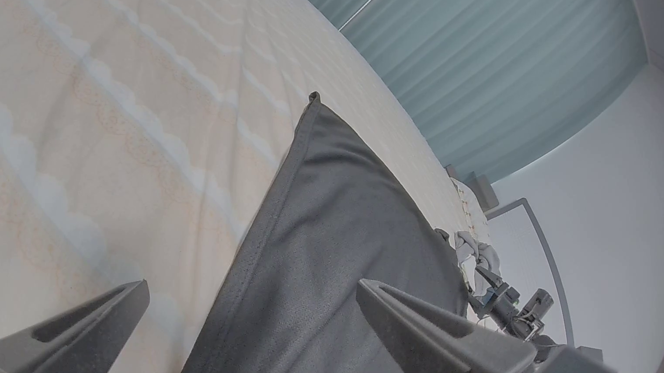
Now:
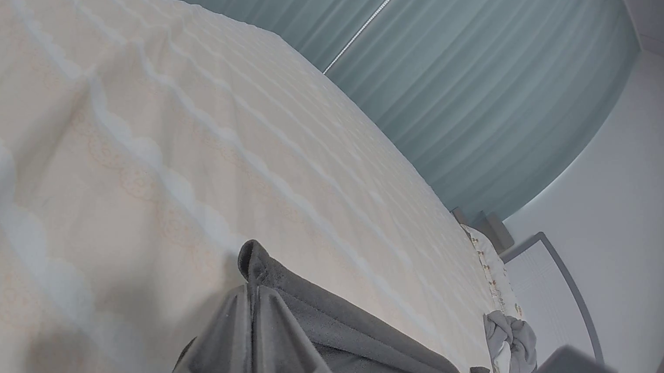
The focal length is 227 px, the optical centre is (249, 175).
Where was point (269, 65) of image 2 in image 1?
[302, 23]
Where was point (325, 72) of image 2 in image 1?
[342, 29]
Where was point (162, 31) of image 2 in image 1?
out of view
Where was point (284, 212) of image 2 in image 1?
[322, 97]
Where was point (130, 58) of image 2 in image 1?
[241, 16]
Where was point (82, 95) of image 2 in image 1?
[237, 32]
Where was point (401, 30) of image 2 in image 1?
out of view
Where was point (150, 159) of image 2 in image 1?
[272, 63]
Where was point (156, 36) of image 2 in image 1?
[242, 2]
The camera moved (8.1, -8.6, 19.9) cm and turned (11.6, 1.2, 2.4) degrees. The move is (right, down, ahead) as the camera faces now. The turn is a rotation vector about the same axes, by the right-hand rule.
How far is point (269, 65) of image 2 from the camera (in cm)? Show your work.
In image 1: (302, 23)
Lens distortion: too large to triangulate
Depth by eye: about 44.9 cm
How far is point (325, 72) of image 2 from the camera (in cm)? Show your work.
In image 1: (342, 29)
Lens distortion: too large to triangulate
Depth by eye: about 120.3 cm
